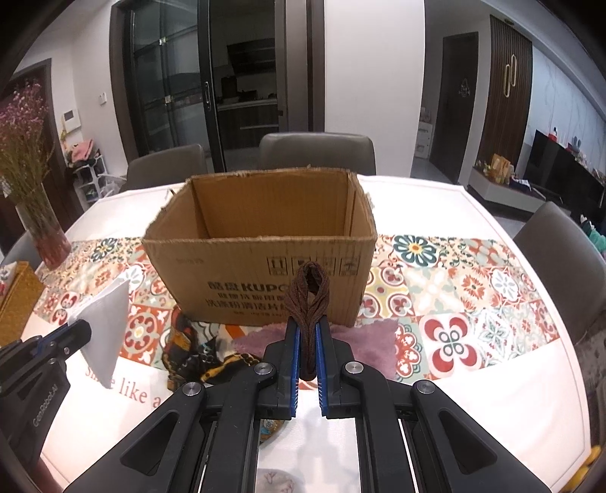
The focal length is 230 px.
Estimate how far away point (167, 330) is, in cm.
28.9
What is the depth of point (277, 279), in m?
0.224
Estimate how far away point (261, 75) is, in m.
2.693
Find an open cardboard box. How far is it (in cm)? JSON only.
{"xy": [261, 262], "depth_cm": 20.8}
